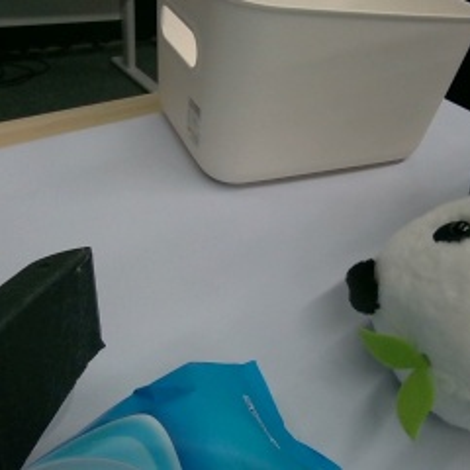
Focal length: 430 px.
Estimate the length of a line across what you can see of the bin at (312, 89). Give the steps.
True size ≈ 26.9 cm
Edge pixels: (159, 92), (445, 92)
Size in pixels = 445 − 159 = 286 px
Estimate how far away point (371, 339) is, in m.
0.220
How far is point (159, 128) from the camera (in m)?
0.421
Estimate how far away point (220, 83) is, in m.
0.304
